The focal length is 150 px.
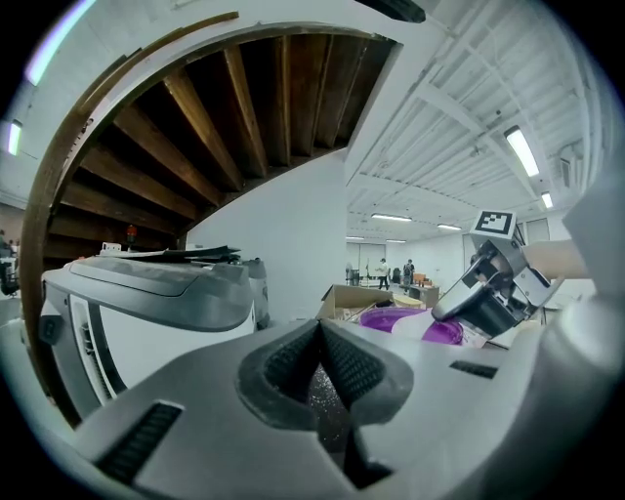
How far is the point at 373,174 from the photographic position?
7.473ft

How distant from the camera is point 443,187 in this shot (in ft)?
7.407

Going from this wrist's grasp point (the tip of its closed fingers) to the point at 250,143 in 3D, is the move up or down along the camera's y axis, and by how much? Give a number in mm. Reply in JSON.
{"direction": "up", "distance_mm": 823}

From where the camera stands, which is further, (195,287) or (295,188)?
(295,188)

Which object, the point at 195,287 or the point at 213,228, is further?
the point at 213,228

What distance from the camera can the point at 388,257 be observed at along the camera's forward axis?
4780 millimetres

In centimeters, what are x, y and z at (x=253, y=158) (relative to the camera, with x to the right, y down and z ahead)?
(-51.9, -75.7, 106.6)

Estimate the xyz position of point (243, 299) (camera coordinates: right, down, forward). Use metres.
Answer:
(-0.183, 0.128, 0.343)

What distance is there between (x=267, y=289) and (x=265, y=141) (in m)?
1.241

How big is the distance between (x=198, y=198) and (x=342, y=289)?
1469 millimetres

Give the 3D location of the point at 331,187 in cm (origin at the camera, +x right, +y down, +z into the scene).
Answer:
(17.8, -68.8, 157.9)

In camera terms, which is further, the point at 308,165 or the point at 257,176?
the point at 308,165

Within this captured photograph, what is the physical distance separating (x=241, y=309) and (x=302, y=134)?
4.767ft

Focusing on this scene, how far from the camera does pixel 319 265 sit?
1555 mm

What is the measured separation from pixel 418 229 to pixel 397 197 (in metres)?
1.857

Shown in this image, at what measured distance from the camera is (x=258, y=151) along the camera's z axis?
101.2 cm

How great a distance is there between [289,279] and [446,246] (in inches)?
211.87

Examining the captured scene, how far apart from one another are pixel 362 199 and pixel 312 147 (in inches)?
85.61

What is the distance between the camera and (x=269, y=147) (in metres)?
1.133

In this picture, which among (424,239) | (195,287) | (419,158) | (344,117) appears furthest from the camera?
(424,239)

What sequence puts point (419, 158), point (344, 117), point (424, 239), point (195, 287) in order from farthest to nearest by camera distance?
1. point (424, 239)
2. point (419, 158)
3. point (344, 117)
4. point (195, 287)

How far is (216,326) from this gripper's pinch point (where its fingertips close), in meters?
0.235

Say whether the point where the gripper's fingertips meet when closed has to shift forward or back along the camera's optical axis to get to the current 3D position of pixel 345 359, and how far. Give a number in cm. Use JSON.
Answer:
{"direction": "back", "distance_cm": 3.5}

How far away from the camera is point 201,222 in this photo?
1285 millimetres

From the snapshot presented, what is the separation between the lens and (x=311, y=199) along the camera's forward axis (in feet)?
5.004

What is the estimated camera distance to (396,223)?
3.887 metres

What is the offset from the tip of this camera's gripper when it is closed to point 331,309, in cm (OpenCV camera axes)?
(9.4, 33.1, 79.3)
